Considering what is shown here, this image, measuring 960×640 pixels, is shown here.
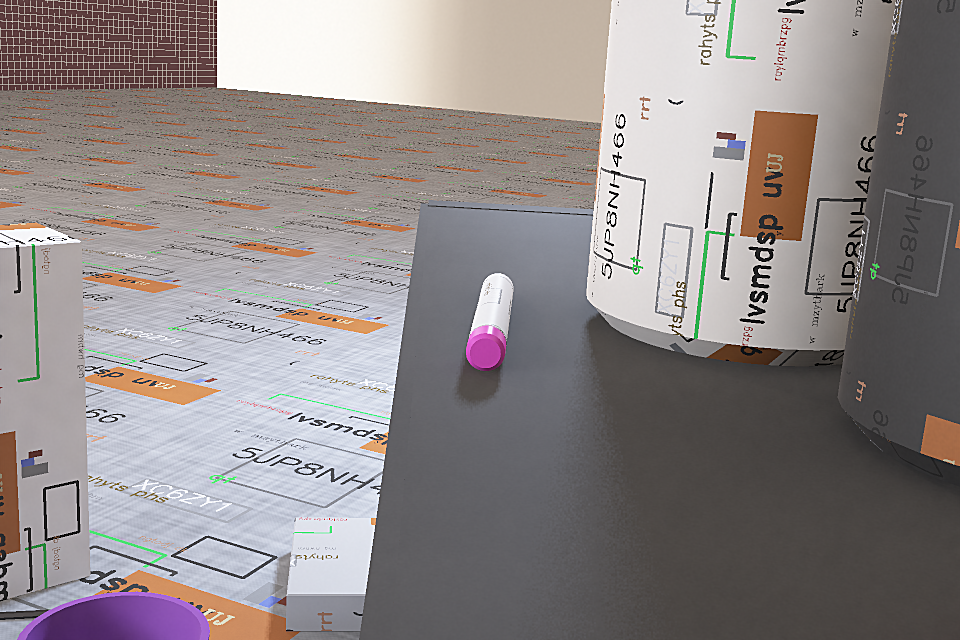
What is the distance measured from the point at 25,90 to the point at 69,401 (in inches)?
176.33

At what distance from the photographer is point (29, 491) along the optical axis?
0.61 meters

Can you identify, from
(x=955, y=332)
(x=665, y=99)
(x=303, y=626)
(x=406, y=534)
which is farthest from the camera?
(x=303, y=626)

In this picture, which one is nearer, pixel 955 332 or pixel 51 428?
pixel 955 332

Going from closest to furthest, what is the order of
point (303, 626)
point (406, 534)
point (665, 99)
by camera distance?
point (406, 534)
point (665, 99)
point (303, 626)

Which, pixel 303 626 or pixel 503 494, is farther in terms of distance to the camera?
pixel 303 626

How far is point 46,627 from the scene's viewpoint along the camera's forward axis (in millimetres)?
407

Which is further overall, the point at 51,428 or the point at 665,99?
the point at 51,428

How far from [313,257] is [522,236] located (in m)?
1.19

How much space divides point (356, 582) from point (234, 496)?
189mm

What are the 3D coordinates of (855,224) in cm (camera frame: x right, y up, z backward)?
(9.1, 2.3, -26.9)

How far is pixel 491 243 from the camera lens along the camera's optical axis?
426mm

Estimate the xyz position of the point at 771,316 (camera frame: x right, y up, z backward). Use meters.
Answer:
(0.072, 0.001, -0.272)

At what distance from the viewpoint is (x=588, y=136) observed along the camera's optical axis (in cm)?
411.0

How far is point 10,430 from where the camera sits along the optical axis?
598 mm

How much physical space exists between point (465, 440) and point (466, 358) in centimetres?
5.7

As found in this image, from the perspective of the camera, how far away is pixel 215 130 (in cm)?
342.6

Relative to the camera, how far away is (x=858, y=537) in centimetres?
18.2

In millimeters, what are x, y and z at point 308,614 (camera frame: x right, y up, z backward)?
(-93, -160, -602)

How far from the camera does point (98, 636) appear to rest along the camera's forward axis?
1.393ft

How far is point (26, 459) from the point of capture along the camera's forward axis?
60.8 cm

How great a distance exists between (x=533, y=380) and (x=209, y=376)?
822mm

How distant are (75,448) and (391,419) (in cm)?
45.6
